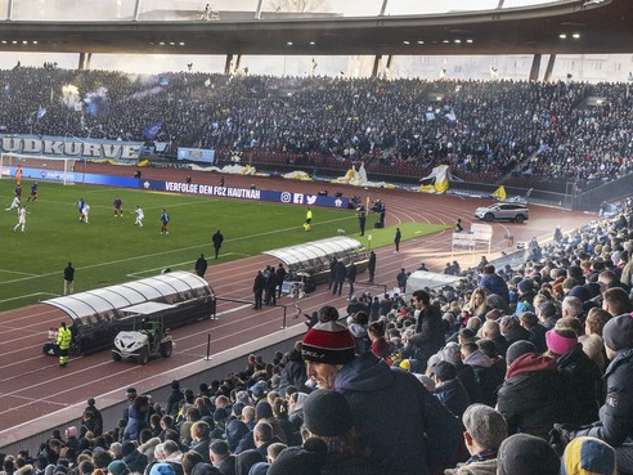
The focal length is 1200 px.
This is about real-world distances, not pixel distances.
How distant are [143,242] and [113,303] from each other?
1719 centimetres

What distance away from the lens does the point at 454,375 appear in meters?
9.73

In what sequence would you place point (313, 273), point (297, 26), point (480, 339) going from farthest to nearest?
point (297, 26), point (313, 273), point (480, 339)

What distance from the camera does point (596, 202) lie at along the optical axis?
61.7 meters

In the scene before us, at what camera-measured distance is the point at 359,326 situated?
19.7 meters

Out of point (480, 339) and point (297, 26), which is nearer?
point (480, 339)

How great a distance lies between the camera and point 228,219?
5807cm

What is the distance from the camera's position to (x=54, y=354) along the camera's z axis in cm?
2952

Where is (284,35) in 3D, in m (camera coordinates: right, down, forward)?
(-2.19, -13.14, 79.02)

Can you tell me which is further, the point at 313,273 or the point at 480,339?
the point at 313,273

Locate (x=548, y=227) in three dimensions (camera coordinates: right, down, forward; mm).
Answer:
(10354, -454, 57024)

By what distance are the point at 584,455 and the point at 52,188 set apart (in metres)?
65.9

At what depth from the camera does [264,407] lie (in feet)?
46.6

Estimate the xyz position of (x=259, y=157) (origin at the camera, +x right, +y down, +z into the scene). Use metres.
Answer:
(-3.91, -5.28, 80.23)

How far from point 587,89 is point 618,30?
2381 centimetres

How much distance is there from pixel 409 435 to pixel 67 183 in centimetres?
6827

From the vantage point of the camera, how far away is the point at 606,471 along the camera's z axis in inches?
228

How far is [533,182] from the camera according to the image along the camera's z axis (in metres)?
69.4

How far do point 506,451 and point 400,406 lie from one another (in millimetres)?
1966

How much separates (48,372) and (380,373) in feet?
73.2

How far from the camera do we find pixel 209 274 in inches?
1696

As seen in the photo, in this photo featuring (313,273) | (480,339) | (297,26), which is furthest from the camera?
(297,26)
